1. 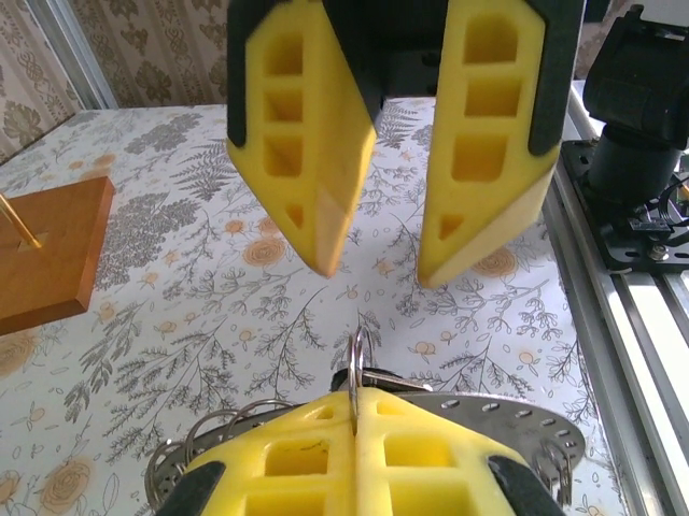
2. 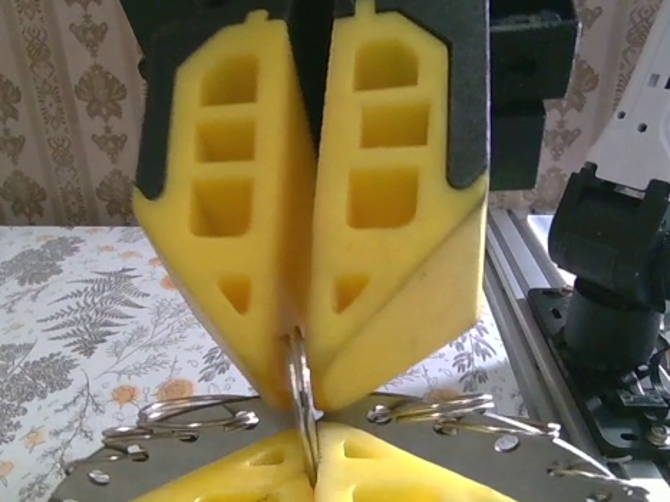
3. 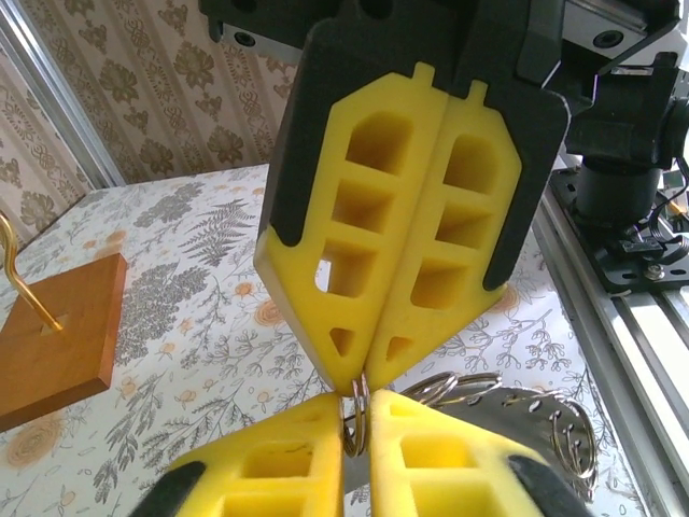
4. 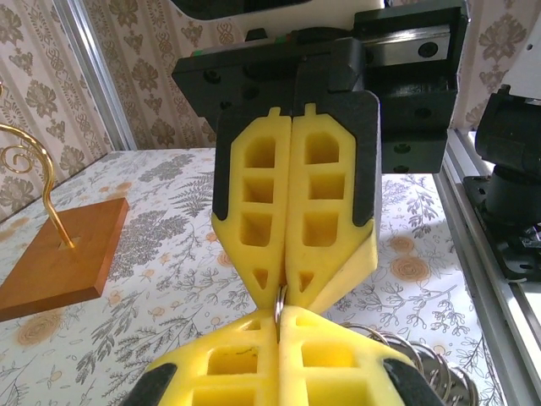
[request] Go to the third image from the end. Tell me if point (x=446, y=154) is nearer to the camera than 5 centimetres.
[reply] No.
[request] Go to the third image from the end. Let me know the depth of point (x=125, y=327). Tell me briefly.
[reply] The distance between the lens and point (x=125, y=327) is 49.7 centimetres.
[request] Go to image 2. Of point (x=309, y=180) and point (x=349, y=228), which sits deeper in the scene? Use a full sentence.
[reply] In terms of distance to the camera, between point (x=309, y=180) and point (x=349, y=228) the larger belongs to point (x=309, y=180).
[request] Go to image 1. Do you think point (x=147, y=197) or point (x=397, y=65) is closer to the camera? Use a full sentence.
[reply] The nearer to the camera, of point (x=147, y=197) and point (x=397, y=65), is point (x=397, y=65).
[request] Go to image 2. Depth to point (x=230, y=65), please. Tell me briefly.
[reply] The depth of point (x=230, y=65) is 9.8 centimetres.
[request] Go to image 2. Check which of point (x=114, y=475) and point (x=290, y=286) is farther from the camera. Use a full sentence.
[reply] Of point (x=114, y=475) and point (x=290, y=286), the one farther from the camera is point (x=114, y=475).
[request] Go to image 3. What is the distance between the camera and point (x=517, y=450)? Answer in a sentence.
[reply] The distance from the camera to point (x=517, y=450) comes out to 6.6 centimetres.
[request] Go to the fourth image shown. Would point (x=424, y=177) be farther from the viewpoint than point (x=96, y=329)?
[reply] Yes.
